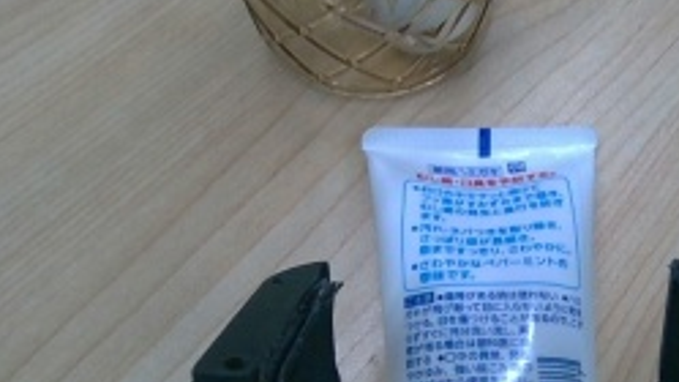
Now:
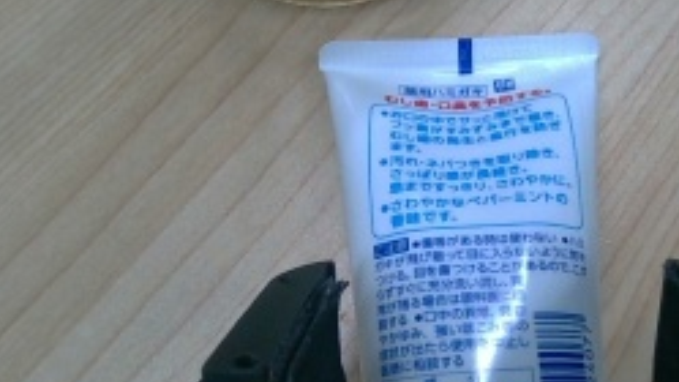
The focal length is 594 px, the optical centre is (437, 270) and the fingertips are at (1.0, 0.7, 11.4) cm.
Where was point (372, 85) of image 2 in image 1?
[405, 164]
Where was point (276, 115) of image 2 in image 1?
[323, 186]
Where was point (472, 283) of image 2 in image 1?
[486, 330]
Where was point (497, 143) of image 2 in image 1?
[510, 215]
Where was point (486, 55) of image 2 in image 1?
[502, 143]
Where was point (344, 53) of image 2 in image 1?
[383, 137]
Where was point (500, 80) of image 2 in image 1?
[513, 163]
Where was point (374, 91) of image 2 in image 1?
[408, 169]
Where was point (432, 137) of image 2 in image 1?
[455, 209]
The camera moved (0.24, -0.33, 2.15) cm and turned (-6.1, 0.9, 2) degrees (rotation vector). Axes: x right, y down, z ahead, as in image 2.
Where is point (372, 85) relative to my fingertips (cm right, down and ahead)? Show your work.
Match in image 1: (405, 164)
Lens distortion: small
Corrected for the turn = (405, 164) rotated by (6.1, -0.9, -2) degrees = (390, 98)
Parallax in x = 390 - 372 = 18 px
Pixels from centre = 390 - 437 = -47 px
Depth = (focal length * move right - pixels from centre * move ahead) / parallax = (594 * 0.24 - (-47) * 2.15) / 18 = (142.56 - (-101.05)) / 18 = 243.61 / 18 = 13.5 cm
Right of the camera = (x - centre x) * depth / focal length = (372 - 437) * 13.5 / 594 = -1.5 cm
Down from the camera = (y - centre y) * depth / focal length = (85 - 270) * 13.5 / 594 = -4.2 cm
From the fingertips = (right, down, depth) - fingertips = (-1.5, -4.2, 13.5) - (1.0, 0.7, 11.4) = (-2.5, -4.9, 2.1) cm
Would closing now pinch that exact spot? no
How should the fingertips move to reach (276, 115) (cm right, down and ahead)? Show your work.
Match in image 1: (323, 186)
Lens distortion: small
Corrected for the turn = (323, 186) rotated by (6.1, -0.9, -2) degrees = (307, 124)
Parallax in x = 307 - 276 = 31 px
Pixels from centre = 307 - 437 = -130 px
Depth = (focal length * move right - pixels from centre * move ahead) / parallax = (594 * 0.24 - (-130) * 2.15) / 31 = (142.56 - (-279.5)) / 31 = 422.06 / 31 = 13.6 cm
Right of the camera = (x - centre x) * depth / focal length = (276 - 437) * 13.6 / 594 = -3.7 cm
Down from the camera = (y - centre y) * depth / focal length = (115 - 270) * 13.6 / 594 = -3.5 cm
From the fingertips = (right, down, depth) - fingertips = (-3.7, -3.5, 13.6) - (1.0, 0.7, 11.4) = (-4.7, -4.2, 2.2) cm
Would closing now pinch that exact spot? no
